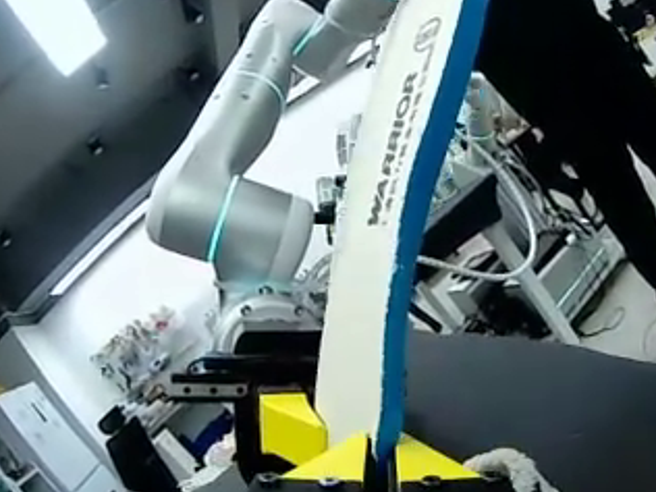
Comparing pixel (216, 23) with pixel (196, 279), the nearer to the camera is pixel (216, 23).
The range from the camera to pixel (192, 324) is 466 centimetres.
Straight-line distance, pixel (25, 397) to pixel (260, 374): 452 centimetres.
